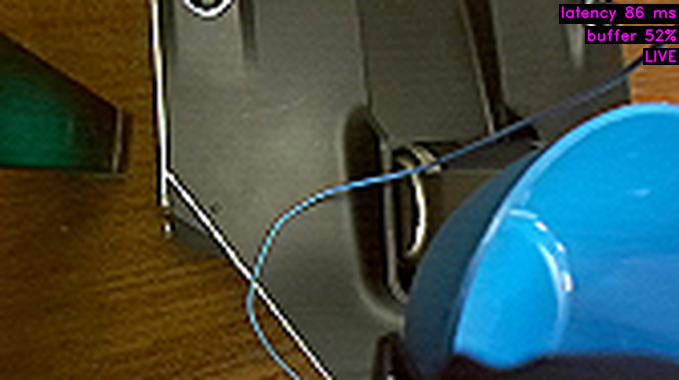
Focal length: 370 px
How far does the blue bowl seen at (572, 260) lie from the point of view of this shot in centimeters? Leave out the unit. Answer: 18.0
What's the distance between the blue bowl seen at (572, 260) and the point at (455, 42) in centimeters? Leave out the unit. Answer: 41.7
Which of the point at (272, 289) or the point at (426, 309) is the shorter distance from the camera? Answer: point at (426, 309)
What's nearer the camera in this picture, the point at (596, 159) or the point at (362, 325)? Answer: point at (596, 159)
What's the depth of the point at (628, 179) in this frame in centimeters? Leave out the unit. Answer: 15.9
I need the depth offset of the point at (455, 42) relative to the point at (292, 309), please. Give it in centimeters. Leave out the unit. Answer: 13.9
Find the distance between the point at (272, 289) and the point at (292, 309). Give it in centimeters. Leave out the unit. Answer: 2.9
